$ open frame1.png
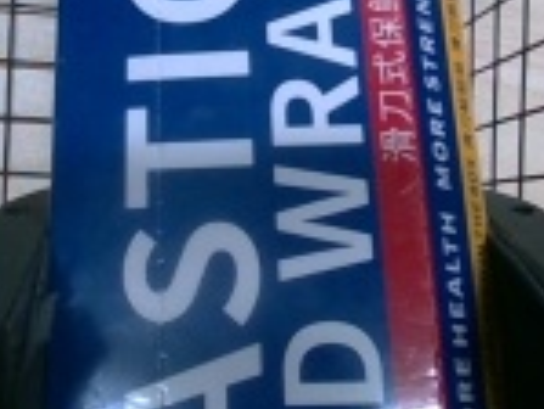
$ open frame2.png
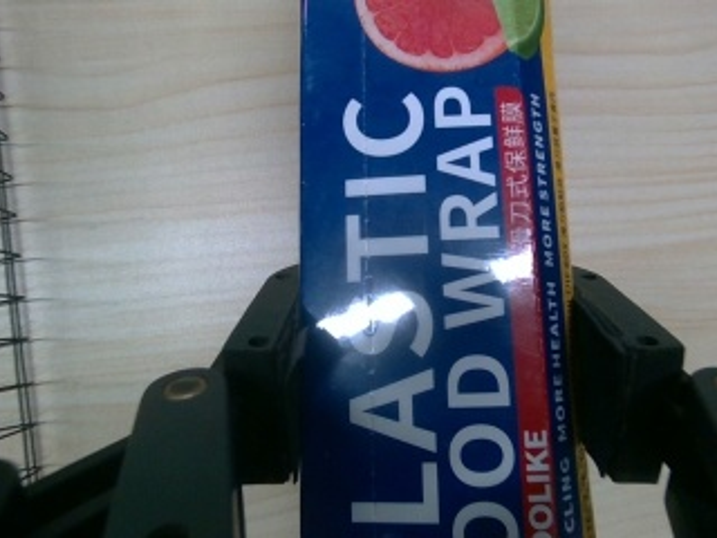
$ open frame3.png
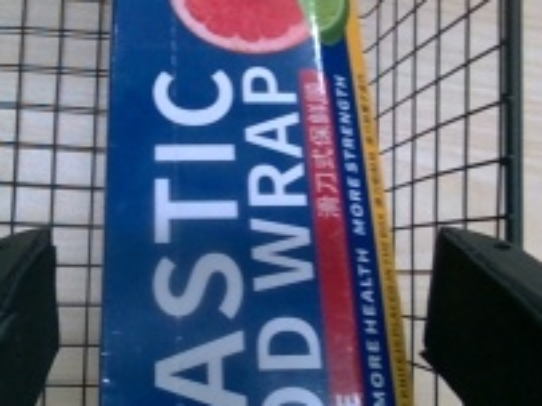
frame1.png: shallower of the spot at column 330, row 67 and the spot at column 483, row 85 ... The spot at column 330, row 67.
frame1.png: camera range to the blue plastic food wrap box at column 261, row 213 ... 3.1 inches.
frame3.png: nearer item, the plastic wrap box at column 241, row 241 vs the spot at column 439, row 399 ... The plastic wrap box at column 241, row 241.
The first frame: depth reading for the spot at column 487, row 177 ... 8.2 inches.
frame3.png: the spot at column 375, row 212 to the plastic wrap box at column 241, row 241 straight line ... 1.0 inches.
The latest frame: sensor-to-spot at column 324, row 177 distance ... 4.0 inches.
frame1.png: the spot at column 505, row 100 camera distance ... 8.2 inches.
